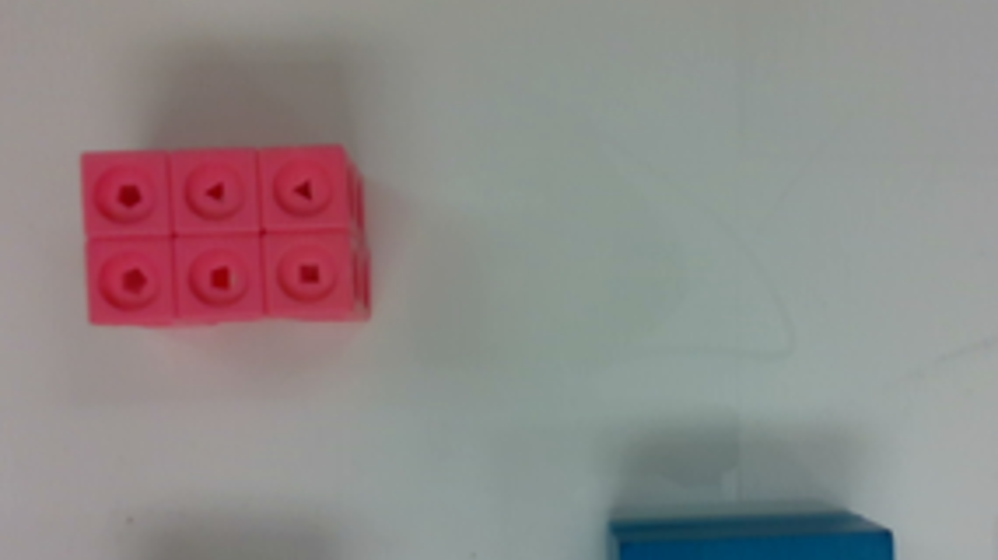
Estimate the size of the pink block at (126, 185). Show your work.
Actual span: about 1.9 cm
Edges: (126, 152), (126, 236)
Apparent span = 236 - 152 = 84 px
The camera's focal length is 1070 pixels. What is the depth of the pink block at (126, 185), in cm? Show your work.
Depth = focal length * actual span / apparent span = 1070 * 1.9 / 84 = 24.2 cm
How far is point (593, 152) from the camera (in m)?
0.291
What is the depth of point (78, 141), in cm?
28.1
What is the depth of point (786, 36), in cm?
29.5
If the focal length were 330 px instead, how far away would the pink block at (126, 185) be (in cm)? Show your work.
Depth = focal length * actual span / apparent span = 330 * 1.9 / 84 = 7.5 cm
